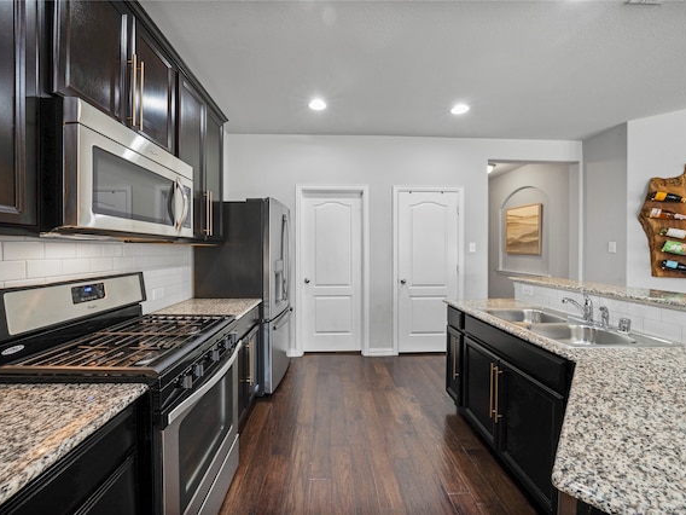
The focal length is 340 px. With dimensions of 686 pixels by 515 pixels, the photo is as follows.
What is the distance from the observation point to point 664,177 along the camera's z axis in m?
3.44

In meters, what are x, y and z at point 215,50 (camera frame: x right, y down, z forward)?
(-0.85, -1.38, 2.24)

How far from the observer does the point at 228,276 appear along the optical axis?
115 inches

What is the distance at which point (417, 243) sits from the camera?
13.4 feet

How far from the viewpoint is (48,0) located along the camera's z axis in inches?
44.9

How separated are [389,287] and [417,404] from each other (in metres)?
1.52

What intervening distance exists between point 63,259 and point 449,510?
7.30 ft

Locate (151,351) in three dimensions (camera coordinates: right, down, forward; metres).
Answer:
(-0.77, 0.38, 1.34)

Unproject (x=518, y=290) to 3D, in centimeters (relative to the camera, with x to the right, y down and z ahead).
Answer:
(145, 27, 284)

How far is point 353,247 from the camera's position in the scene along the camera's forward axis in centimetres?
410

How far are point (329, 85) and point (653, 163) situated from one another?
3369 mm

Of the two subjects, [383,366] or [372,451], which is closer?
[372,451]

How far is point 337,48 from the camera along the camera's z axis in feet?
7.33

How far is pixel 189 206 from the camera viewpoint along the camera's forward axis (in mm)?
2003

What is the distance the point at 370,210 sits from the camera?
13.2 ft

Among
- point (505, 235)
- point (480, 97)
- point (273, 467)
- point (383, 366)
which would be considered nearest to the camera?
point (273, 467)

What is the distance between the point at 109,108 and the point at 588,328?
8.90 feet

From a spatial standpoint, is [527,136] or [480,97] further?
[527,136]

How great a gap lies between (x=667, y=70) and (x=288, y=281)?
11.6 ft

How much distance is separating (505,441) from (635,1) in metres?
2.49

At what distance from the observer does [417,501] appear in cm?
174

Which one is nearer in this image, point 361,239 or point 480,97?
point 480,97

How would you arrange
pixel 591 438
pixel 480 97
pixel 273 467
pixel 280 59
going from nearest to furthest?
pixel 591 438, pixel 273 467, pixel 280 59, pixel 480 97
